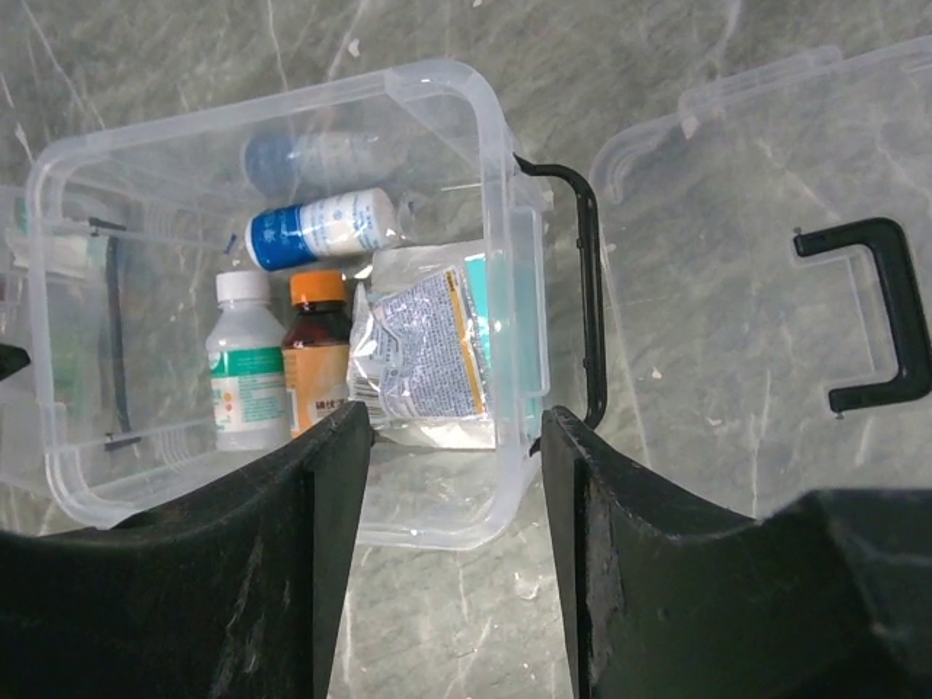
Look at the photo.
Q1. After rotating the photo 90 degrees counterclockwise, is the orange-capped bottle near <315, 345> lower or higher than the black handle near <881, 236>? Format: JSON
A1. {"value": "lower"}

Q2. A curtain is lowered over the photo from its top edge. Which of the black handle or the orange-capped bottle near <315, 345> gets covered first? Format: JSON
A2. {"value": "the black handle"}

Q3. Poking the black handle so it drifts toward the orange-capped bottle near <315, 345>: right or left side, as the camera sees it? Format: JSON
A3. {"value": "right"}

